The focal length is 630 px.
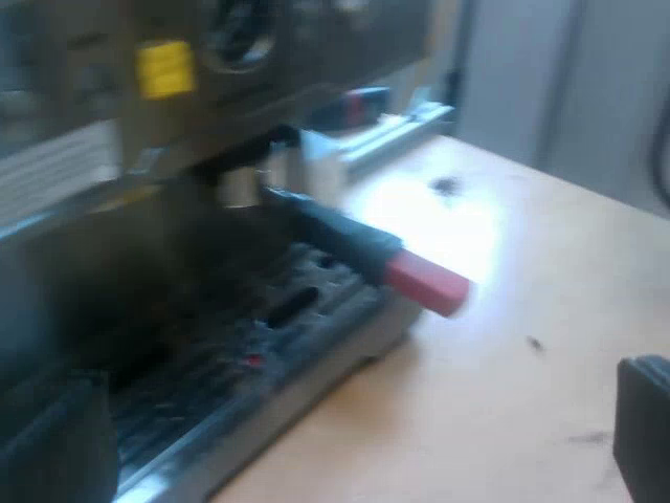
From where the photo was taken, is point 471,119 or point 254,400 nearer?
point 254,400

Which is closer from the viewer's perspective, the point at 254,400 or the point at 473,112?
the point at 254,400

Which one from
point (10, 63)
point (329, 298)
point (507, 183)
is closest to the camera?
point (10, 63)

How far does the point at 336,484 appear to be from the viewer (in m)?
0.417

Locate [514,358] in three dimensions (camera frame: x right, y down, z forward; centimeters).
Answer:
(13.6, 7.3, 50.8)

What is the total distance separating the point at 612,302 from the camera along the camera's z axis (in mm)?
563

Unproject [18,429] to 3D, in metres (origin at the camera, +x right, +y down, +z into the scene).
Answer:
(-0.048, 0.024, 0.095)

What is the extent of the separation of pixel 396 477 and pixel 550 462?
0.106 m

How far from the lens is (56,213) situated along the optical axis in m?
0.251

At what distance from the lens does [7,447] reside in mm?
89

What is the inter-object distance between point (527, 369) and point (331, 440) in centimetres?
16.7

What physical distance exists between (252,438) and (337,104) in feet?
1.673

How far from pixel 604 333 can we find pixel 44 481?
0.509 metres

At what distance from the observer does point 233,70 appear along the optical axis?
0.953 feet

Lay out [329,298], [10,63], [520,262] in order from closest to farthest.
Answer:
[10,63] → [329,298] → [520,262]

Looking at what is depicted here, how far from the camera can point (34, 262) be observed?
14.89 inches

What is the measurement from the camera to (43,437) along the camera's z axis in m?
0.095

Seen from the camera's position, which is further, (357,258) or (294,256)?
(294,256)

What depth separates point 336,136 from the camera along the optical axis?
80.5 cm

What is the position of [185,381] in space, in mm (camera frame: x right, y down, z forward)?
(-102, 74, 411)

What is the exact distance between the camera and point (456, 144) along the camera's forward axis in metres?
0.797

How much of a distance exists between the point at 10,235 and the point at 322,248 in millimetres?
181

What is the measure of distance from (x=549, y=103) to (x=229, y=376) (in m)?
1.183
